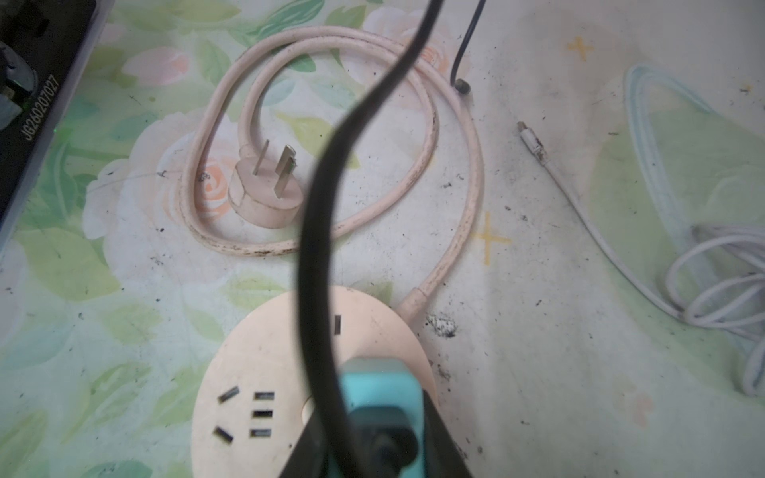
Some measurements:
How far does the hand need to go straight ahead to be even with the round pink socket disc at (256, 351)? (in millimeters) -> Looks like 23 mm.
the move, not forward, that aims the claw at the teal plastic charger plug at (381, 388)? (in millimeters) -> 3 mm to the right and 21 mm up in the gripper's own frame.
Up or down, and how much, to bring the fingers in line with the round pink socket disc at (256, 351) in the wrist camera picture? (in millimeters) -> A correction of 1 mm up.
distance from camera to the teal plastic charger plug at (381, 388)? (in millimeters) -> Around 76 mm.
Could you work out how far sideways the hand must move to line up with the round pink socket disc at (256, 351)? (in millimeters) -> From here, 49 mm to the left.
